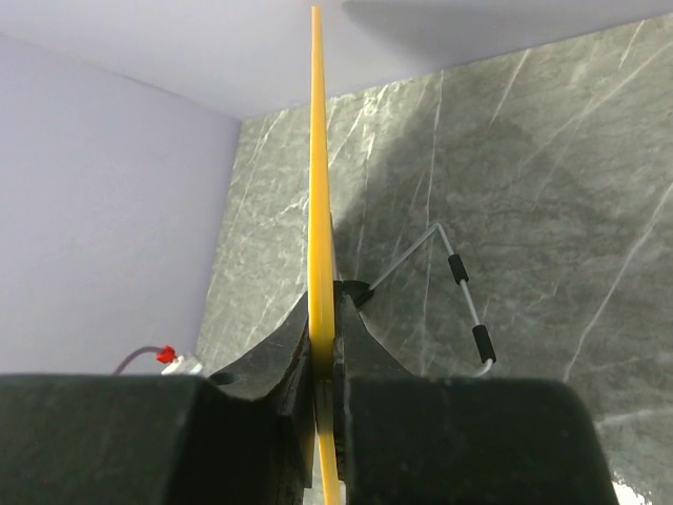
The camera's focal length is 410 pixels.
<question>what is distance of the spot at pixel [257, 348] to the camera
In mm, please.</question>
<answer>93mm</answer>
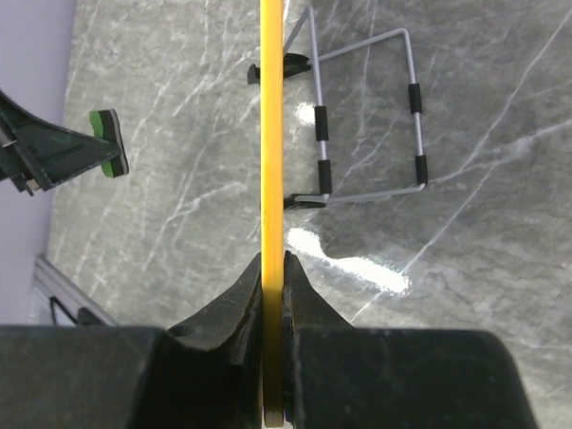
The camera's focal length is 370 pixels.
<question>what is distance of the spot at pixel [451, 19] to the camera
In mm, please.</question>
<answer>322mm</answer>
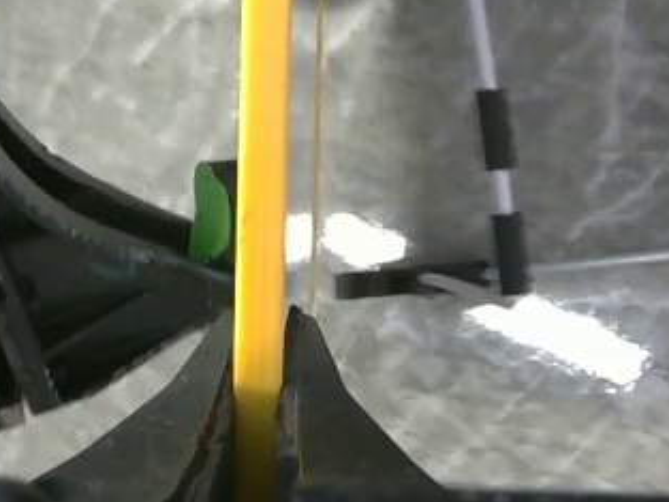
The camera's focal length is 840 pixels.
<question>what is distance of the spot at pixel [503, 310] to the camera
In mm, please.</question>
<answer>387mm</answer>
